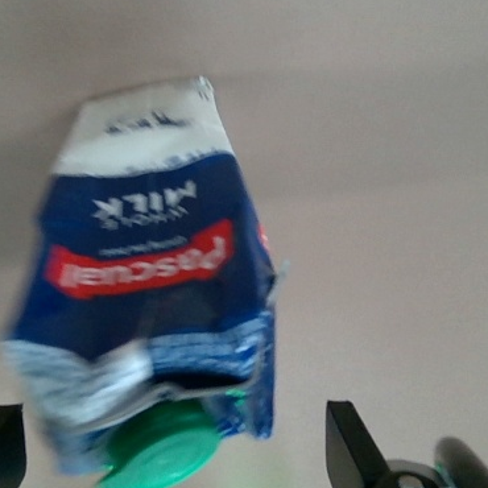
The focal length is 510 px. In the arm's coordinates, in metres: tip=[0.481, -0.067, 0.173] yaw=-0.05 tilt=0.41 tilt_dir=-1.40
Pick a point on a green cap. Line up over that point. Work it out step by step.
Green cap: at (166, 443)
Going straight down, the gripper lands at: (175, 410)
Gap right in the image: about -0.003 m
Gap up in the image: about 0.022 m (as if seen from straight overhead; perspective puts the point's pixel below the landing spot)
Image right, in the arm's axes = (cos(yaw), sin(yaw)) = (cos(-0.05), sin(-0.05)) = (0.999, -0.050)
Image up, in the arm's axes = (-sin(yaw), cos(yaw)) = (0.050, 0.999)
Move = gap right * image right + gap up * image up = -0.003 * (0.999, -0.050) + 0.022 * (0.050, 0.999) = (-0.002, 0.022) m
Goal = tip + move = (0.481, -0.067) + (-0.002, 0.022) = (0.479, -0.045) m
Length of the move = sqrt((-0.002)^2 + 0.022^2) = 0.022 m
Lined up already (within 0.02 m)? 0.022 >= 0.02, so no
